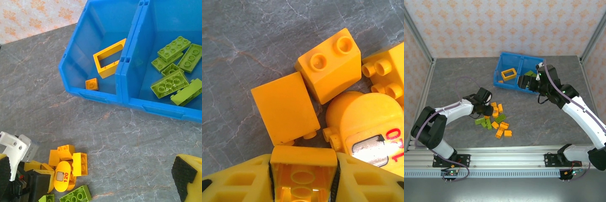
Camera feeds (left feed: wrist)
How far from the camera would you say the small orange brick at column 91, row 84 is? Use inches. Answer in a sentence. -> The distance between the lens and the small orange brick at column 91, row 84 is 17.1 in.
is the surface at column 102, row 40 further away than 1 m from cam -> No
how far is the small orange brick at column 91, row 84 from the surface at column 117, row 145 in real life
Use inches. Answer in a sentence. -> The distance from the surface at column 117, row 145 to the small orange brick at column 91, row 84 is 6.6 in.
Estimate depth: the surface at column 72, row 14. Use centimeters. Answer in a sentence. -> The surface at column 72, row 14 is at a depth of 55.5 cm.
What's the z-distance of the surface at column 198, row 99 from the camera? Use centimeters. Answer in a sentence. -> Seen from the camera, the surface at column 198, row 99 lies at a depth of 33.8 cm.
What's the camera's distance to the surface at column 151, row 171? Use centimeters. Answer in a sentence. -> The distance from the camera to the surface at column 151, row 171 is 32.9 cm.
